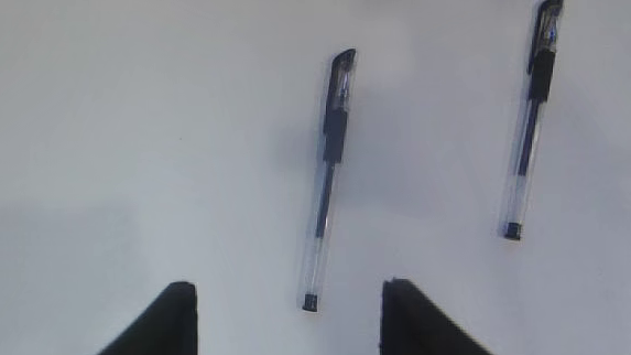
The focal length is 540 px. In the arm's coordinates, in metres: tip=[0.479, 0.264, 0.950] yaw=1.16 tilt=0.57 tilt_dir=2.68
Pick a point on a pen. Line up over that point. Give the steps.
Pen: at (544, 47)
Where the gripper would land: (273, 298)
Offset right in the picture ≈ 0.158 m
Offset up in the picture ≈ 0.146 m
Picture right, in the arm's axes = (cos(yaw), sin(yaw)) = (cos(1.16), sin(1.16)) = (0.399, 0.917)
Picture up, in the arm's axes = (-sin(yaw), cos(yaw)) = (-0.917, 0.399)
Move = offset right × picture right + offset up × picture up = 0.158 × (0.399, 0.917) + 0.146 × (-0.917, 0.399) = (-0.071, 0.203) m
New position = tip + move = (0.479, 0.264) + (-0.071, 0.203) = (0.408, 0.467) m
Length of the move = √((-0.071)² + 0.203²) = 0.215 m
Already lined up (within 0.02 m)? 0.215 ≥ 0.02, so no
